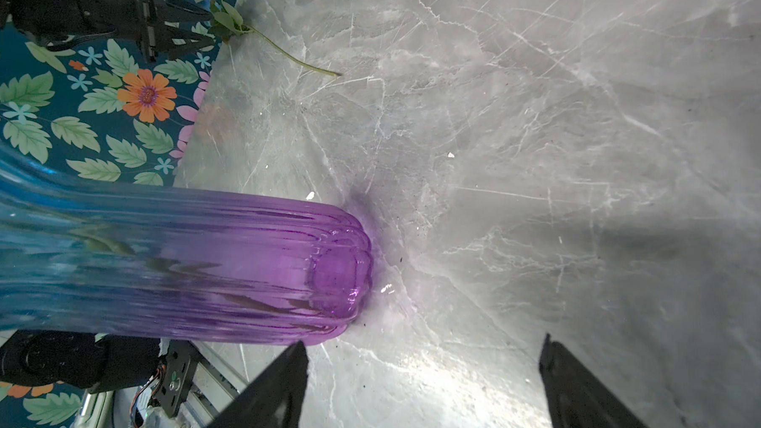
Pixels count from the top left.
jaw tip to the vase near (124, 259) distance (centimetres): 16.4
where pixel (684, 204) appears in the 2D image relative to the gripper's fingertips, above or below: above
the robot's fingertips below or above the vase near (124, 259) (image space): below
